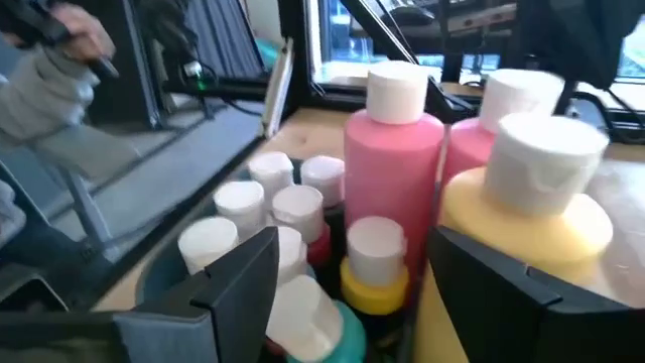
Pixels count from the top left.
more distant: the small bottles seen at (292, 218) or the yellow bottle seen at (529, 232): the small bottles
more remote of point (381, 106) and point (579, 117): point (579, 117)
depth at point (264, 148): 0.434 m
